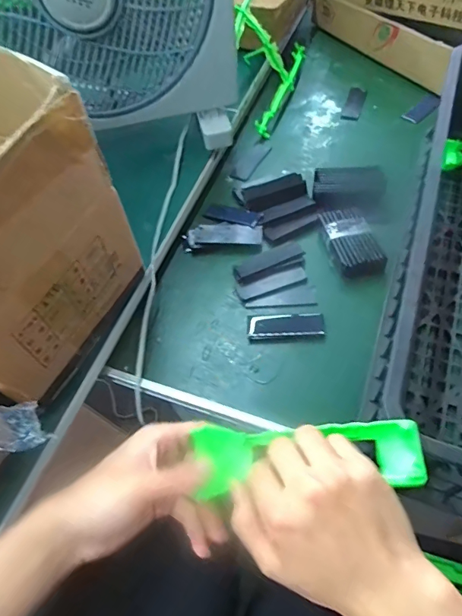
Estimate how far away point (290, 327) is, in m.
0.529
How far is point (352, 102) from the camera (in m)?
0.787
